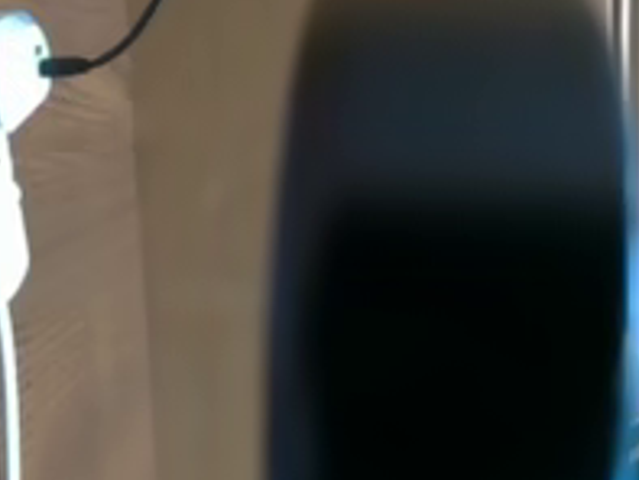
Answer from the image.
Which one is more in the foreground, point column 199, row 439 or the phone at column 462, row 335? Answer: the phone at column 462, row 335
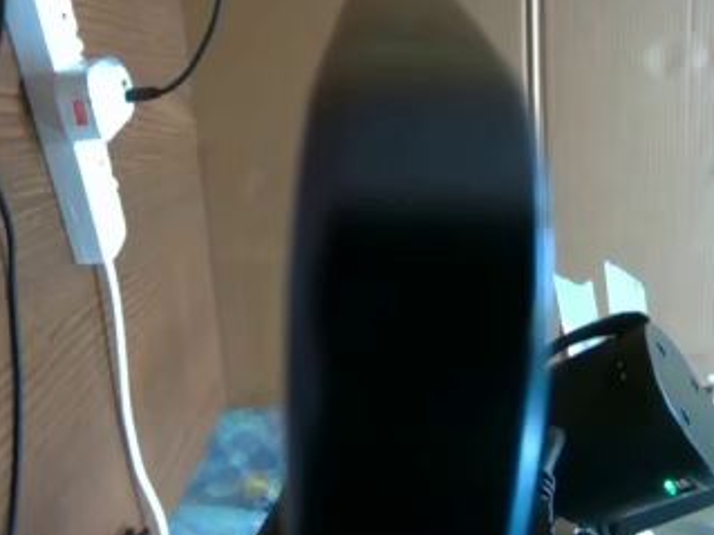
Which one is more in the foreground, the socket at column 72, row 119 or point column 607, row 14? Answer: the socket at column 72, row 119
